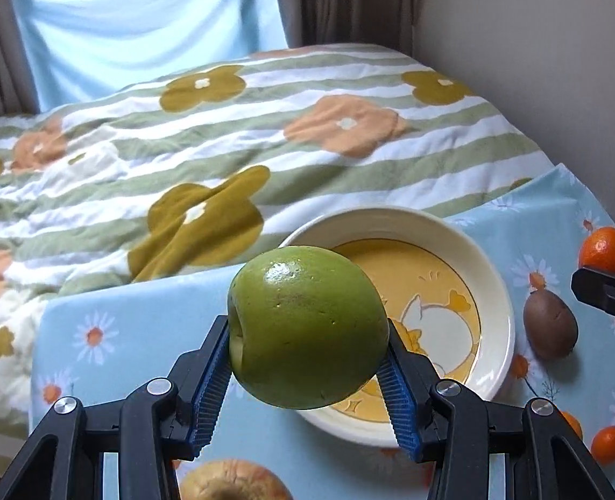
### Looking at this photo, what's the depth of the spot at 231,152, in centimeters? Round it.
Roughly 70 centimeters.

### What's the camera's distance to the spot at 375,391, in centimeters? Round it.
Roughly 22 centimeters.

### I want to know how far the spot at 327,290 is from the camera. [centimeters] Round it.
Roughly 10 centimeters.

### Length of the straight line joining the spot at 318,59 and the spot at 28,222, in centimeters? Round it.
Roughly 99 centimeters.

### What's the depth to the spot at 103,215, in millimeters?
Roughly 602 millimeters.

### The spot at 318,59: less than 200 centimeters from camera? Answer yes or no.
Yes.

